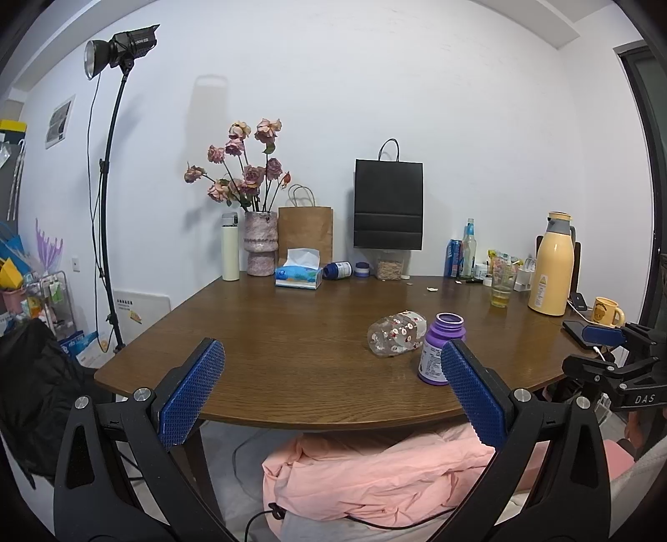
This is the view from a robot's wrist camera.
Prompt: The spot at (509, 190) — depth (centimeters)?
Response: 102.0 cm

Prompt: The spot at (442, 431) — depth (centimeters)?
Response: 31.4 cm

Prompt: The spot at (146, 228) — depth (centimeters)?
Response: 99.3 cm

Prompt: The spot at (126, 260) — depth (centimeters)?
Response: 101.5 cm

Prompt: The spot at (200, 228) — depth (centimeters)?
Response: 101.1 cm

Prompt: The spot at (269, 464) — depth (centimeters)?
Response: 33.6 cm

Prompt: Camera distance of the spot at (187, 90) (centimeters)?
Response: 87.1 cm

